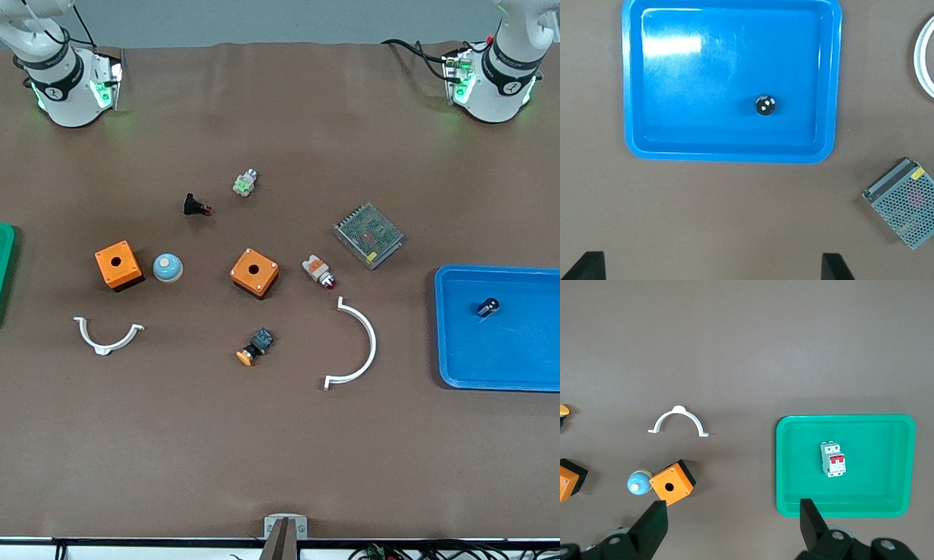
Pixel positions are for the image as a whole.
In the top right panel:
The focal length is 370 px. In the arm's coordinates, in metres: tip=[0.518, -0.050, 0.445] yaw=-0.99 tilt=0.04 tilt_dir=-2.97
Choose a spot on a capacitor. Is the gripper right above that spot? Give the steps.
Capacitor: pixel (764, 104)
Where the gripper would land: (735, 137)
Offset right in the image ≈ 0.045 m
Offset up in the image ≈ 0.056 m
Image right, in the arm's axes = (cos(yaw), sin(yaw)) = (cos(-0.99), sin(-0.99)) = (0.549, -0.836)
Image up, in the arm's axes = (-sin(yaw), cos(yaw)) = (0.836, 0.549)
Move = offset right × image right + offset up × image up = 0.045 × (0.549, -0.836) + 0.056 × (0.836, 0.549) = (0.072, -0.007) m
New position = tip + move = (0.518, -0.050) + (0.072, -0.007) = (0.590, -0.057) m
Length of the move = √(0.072² + (-0.007)²) = 0.072 m
Lined up (within 0.02 m)? 0.072 ≥ 0.02, so no
